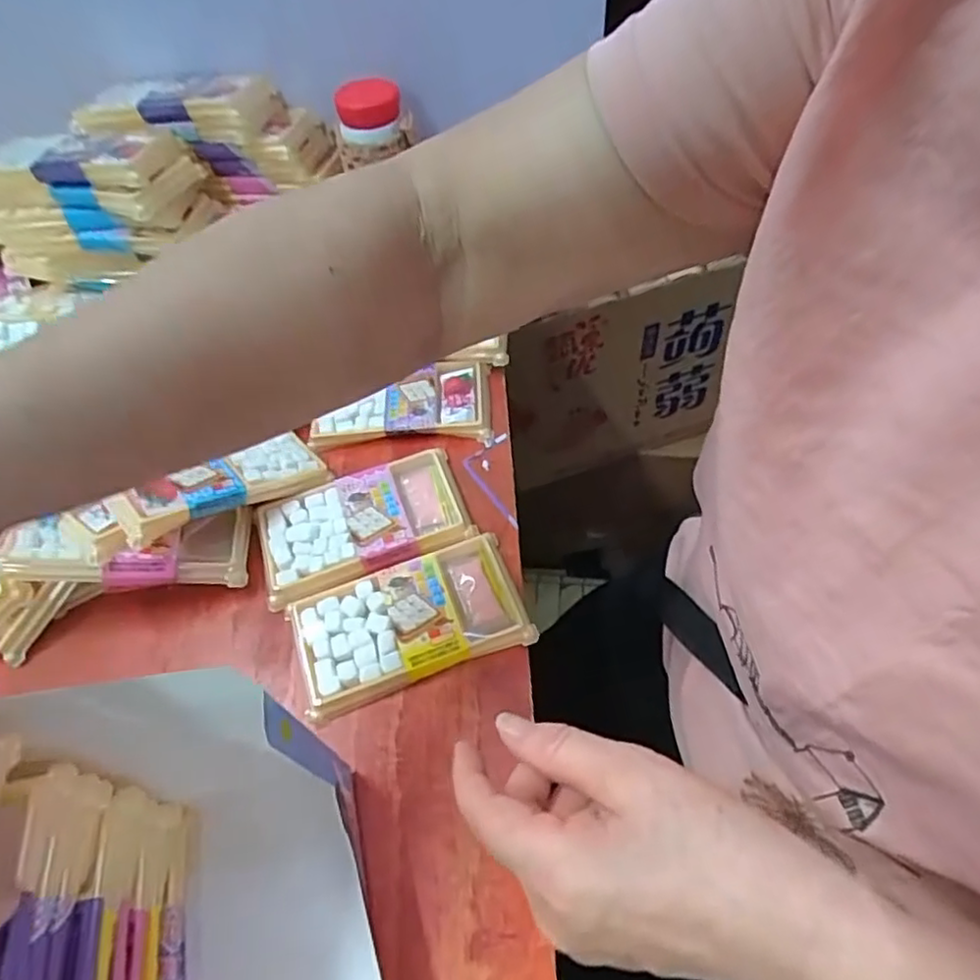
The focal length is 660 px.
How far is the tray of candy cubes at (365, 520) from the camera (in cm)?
44.4
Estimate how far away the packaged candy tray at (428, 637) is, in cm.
39.8
